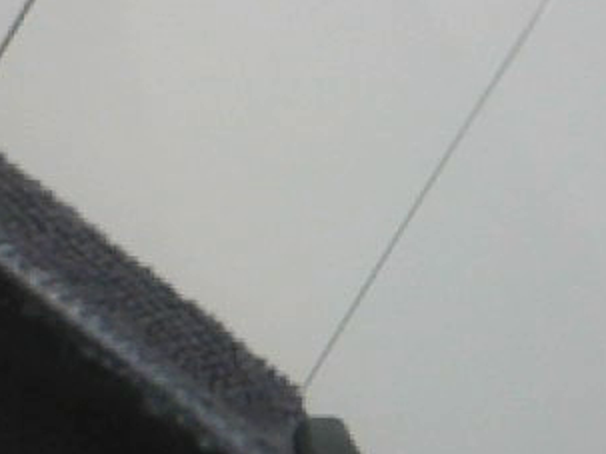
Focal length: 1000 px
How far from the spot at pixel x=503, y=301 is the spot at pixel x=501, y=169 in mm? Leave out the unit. 71
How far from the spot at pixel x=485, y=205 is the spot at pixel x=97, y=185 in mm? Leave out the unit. 209
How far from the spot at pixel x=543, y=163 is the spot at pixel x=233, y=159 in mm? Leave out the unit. 164
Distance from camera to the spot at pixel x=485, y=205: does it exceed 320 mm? Yes.
